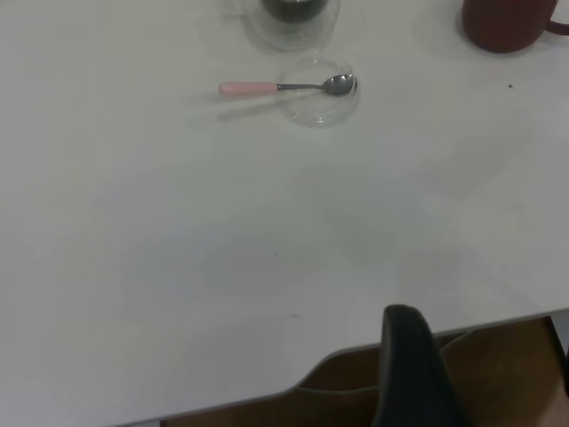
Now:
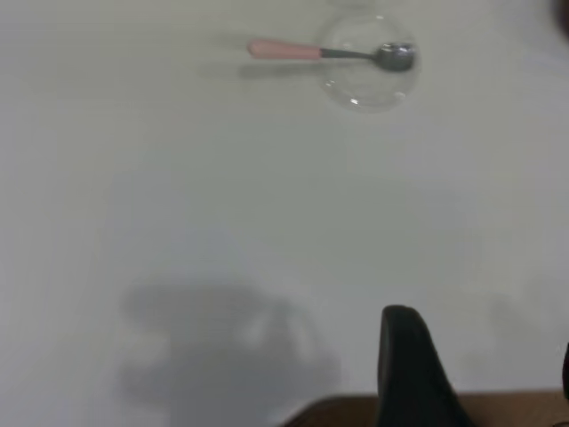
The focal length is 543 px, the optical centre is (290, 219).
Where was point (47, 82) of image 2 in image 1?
[67, 150]
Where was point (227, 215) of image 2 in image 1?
[223, 222]
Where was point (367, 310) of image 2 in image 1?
[358, 276]
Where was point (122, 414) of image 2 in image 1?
[154, 401]
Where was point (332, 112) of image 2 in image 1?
[296, 132]
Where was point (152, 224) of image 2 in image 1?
[162, 239]
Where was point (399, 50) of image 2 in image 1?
[341, 78]
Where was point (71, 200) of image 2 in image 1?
[93, 232]
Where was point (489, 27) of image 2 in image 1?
[408, 53]
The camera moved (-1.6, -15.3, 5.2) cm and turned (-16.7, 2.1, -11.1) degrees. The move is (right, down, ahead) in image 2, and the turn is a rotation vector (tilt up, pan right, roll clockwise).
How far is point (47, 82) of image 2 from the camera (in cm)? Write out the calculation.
Match in image 1: (67, 150)
Lens distortion: small
Corrected for the turn = (67, 150) rotated by (16.7, -2.1, 11.1) degrees = (56, -75)
Parallax in y = -75 − 82 = -157 px
Pixels from centre = -75 − 219 = -294 px
Depth = (focal length × move down − pixels from centre × move ahead) ÷ parallax = (543 × (-15.3) − (-294) × 5.2) ÷ (-157) = (-8307.9 − (-1528.8)) ÷ (-157) = -6779.1 ÷ (-157) = 43.2 cm
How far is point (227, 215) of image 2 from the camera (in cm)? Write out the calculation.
Match in image 1: (223, 222)
Lens distortion: small
Corrected for the turn = (223, 222) rotated by (16.7, -2.1, 11.1) degrees = (216, 44)
Parallax in y = 44 − 215 = -171 px
Pixels from centre = 44 − 219 = -175 px
Depth = (focal length × move down − pixels from centre × move ahead) ÷ parallax = (543 × (-15.3) − (-175) × 5.2) ÷ (-171) = (-8307.9 − (-910)) ÷ (-171) = -7397.9 ÷ (-171) = 43.3 cm
